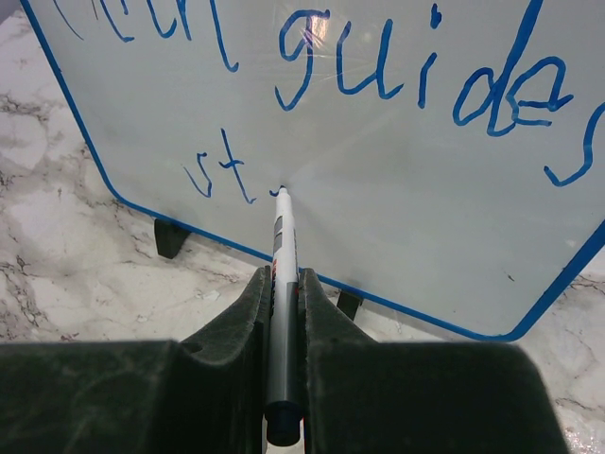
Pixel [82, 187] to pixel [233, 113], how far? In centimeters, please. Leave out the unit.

22.0

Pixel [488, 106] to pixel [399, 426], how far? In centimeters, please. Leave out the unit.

12.9

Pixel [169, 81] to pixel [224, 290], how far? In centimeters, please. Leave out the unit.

14.5

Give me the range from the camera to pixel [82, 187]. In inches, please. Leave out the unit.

12.9

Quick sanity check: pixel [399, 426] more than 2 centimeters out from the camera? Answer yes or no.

Yes.

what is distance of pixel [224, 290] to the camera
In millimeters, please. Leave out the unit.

268

